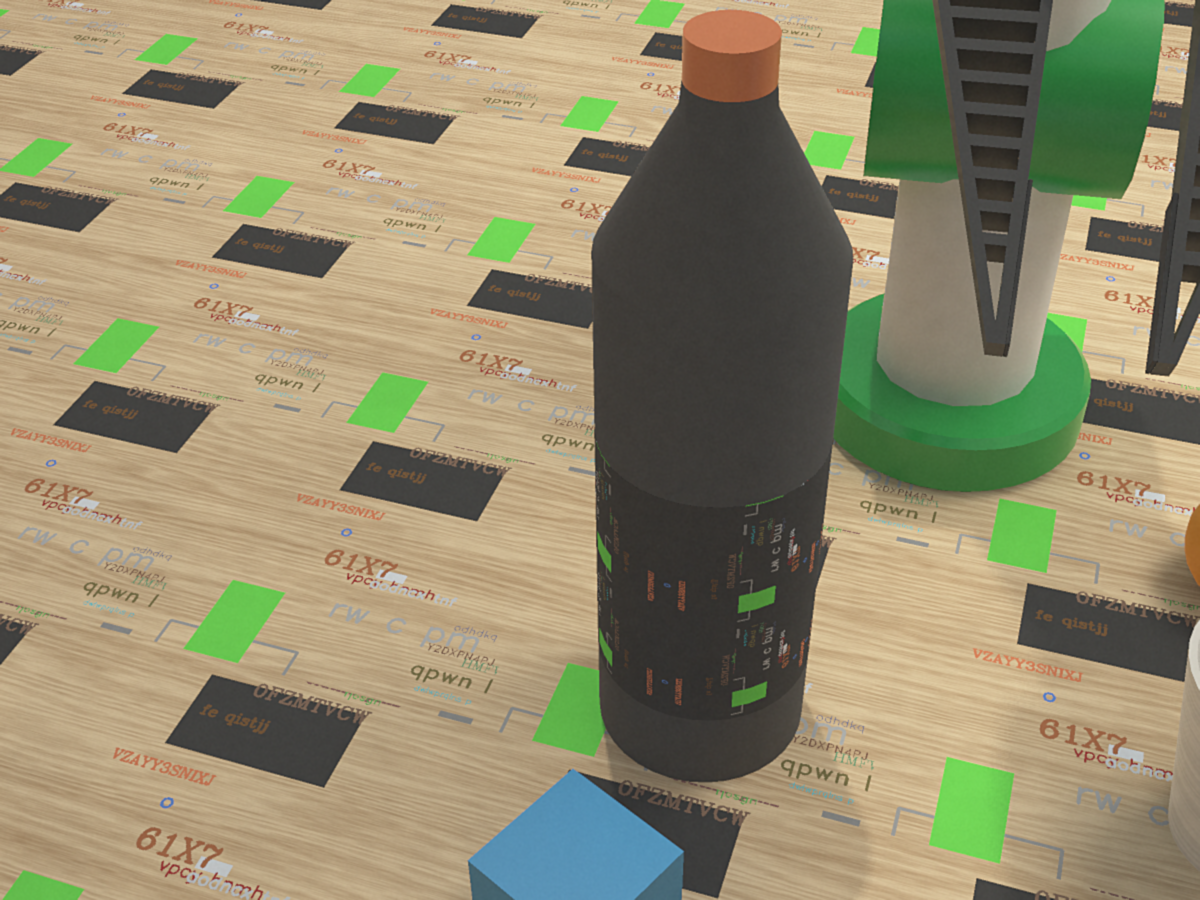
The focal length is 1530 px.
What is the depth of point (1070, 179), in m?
0.67
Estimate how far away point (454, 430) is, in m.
0.81
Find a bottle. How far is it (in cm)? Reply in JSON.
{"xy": [714, 416], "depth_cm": 50.5}
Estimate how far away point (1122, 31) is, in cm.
62.9
